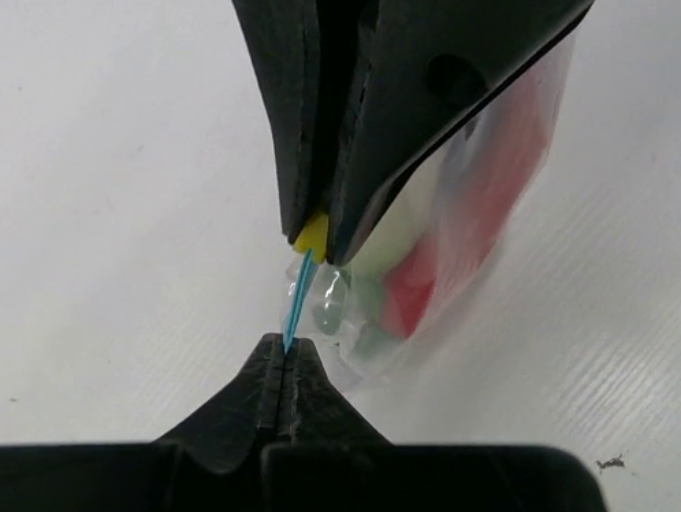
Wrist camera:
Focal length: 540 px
Who is nearer to the camera, the surface at 580,156 or the surface at 174,25? surface at 580,156
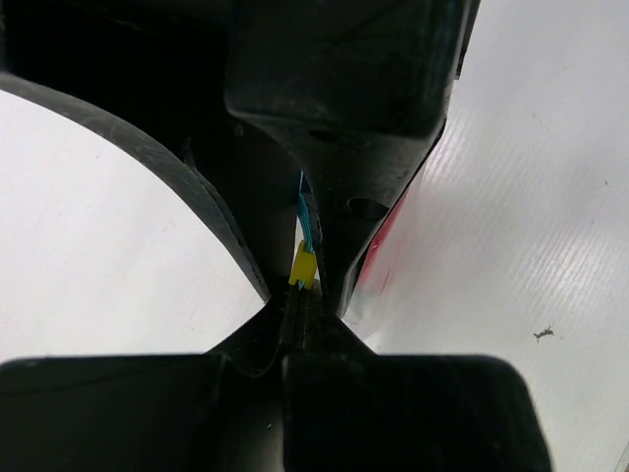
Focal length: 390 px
Who is nearer to the camera, the surface at 293,237 or the surface at 298,315? surface at 298,315
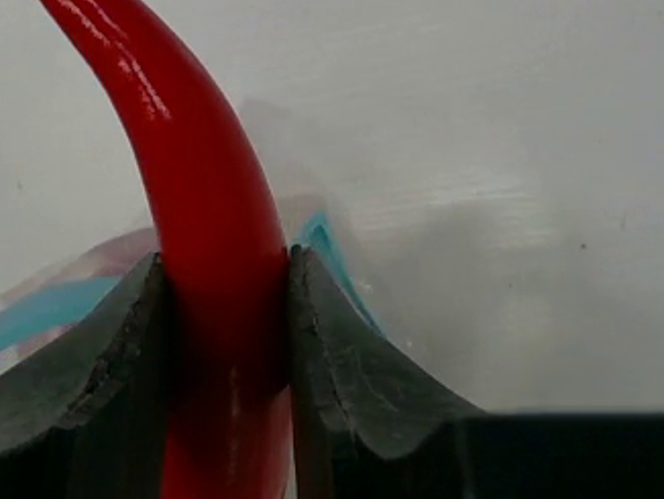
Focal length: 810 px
Who is nearer to the camera, the surface at 176,100 or the surface at 538,123? surface at 176,100
